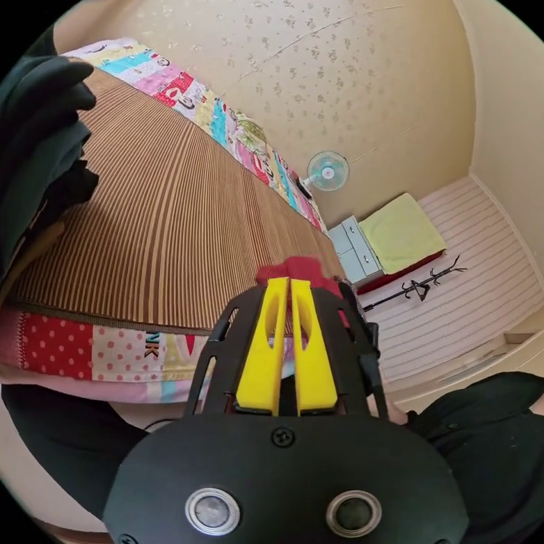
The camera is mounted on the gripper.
The camera is separated from the spot at 424,149 by 2.14 m.
Looking through the camera, the spot at 372,149 is about 2.20 m away.
The camera is separated from the spot at 433,146 by 2.07 m.
Behind the spot at 185,342, at a greater camera distance, sits the spot at 425,257, by 2.11 m.
Relative to the camera, the spot at 357,151 sits at a depth of 2.23 m.
The distance from the camera to the spot at 175,174 is 0.63 m.
